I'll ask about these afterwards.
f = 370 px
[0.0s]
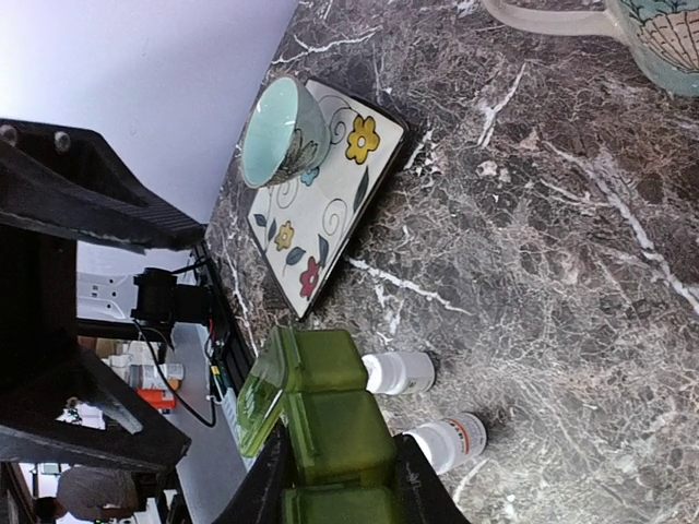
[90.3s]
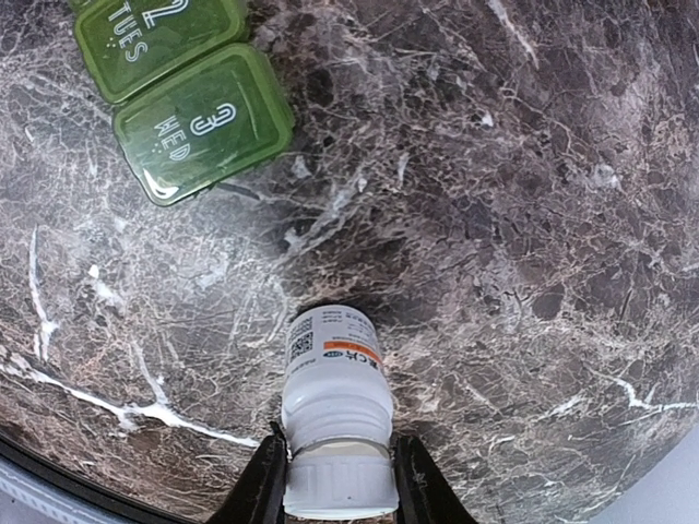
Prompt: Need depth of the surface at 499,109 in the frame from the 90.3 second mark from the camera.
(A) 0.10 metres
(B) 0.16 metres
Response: A

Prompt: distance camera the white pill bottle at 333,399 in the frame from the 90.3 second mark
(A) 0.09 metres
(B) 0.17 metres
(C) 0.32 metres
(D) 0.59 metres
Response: A

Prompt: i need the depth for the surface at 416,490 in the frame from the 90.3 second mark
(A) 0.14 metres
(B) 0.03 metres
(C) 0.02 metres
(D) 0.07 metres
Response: D

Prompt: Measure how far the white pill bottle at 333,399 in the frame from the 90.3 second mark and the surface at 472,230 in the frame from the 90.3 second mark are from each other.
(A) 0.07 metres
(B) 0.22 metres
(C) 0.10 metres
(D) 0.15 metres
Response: A

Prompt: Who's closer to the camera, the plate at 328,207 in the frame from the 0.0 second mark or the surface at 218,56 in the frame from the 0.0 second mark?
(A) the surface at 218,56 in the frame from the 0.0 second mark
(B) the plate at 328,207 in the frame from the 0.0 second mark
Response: B

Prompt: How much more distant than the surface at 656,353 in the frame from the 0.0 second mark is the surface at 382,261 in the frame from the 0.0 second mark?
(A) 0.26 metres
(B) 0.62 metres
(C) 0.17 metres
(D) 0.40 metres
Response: C

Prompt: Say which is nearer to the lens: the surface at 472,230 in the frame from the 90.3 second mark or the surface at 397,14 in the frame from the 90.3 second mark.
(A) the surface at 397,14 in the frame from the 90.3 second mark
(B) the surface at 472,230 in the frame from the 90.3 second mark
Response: A

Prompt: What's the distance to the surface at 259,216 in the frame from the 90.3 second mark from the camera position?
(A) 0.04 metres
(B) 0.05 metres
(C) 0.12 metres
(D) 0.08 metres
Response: C

